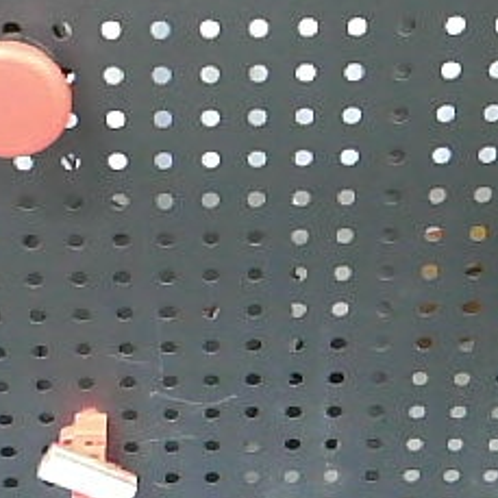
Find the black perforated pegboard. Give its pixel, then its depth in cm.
(320, 166), 36.7 cm
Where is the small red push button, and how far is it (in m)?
(5, 98), 0.326 m
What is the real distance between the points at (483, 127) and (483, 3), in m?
0.04
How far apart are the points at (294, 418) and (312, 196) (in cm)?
9.7
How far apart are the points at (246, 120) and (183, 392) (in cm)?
11.6
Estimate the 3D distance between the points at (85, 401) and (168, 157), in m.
0.11
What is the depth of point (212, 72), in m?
0.35
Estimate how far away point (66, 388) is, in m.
0.41
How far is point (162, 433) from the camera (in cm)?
41.6
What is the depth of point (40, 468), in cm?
42.1
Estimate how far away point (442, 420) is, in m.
0.41
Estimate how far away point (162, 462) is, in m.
0.42
